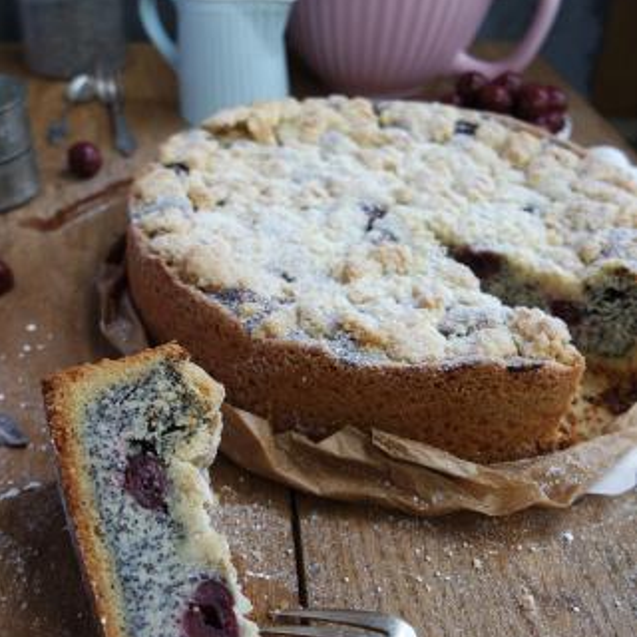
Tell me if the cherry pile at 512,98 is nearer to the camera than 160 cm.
yes
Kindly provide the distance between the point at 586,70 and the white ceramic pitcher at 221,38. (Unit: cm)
40
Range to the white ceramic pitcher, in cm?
102
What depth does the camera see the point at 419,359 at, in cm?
74
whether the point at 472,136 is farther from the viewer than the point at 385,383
yes
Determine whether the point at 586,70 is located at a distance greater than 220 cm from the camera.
no
